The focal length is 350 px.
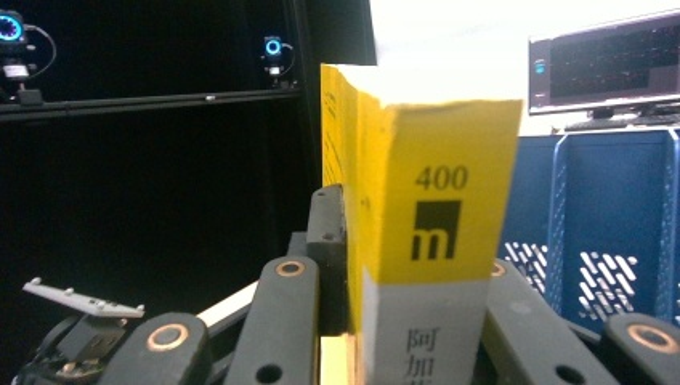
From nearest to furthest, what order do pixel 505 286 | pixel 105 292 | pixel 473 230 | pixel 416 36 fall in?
pixel 473 230 < pixel 505 286 < pixel 105 292 < pixel 416 36

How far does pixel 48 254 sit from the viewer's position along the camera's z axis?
3.411 ft

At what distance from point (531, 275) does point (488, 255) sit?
46.2 centimetres

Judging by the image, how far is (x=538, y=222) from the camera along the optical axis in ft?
1.382

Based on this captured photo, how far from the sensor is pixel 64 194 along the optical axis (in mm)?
1063

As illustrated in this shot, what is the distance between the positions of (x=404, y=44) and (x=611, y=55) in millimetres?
928

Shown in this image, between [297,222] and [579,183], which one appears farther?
[297,222]

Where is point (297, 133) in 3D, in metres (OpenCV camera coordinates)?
(-0.208, -0.289, 1.737)

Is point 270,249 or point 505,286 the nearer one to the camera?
point 505,286

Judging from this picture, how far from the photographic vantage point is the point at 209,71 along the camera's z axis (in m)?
1.435

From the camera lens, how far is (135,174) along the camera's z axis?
121.4 centimetres

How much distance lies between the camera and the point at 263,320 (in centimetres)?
5.9

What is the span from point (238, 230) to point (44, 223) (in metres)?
0.690

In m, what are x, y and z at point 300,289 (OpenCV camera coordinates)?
(-0.007, 0.019, 0.067)

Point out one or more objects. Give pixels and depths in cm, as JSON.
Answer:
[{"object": "book", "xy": [425, 225], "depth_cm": 4.6}, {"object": "rack", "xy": [610, 225], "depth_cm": 37.6}]

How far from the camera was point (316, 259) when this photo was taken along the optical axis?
8.0 centimetres

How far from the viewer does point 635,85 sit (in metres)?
1.440

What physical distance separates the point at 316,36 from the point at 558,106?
1.186m
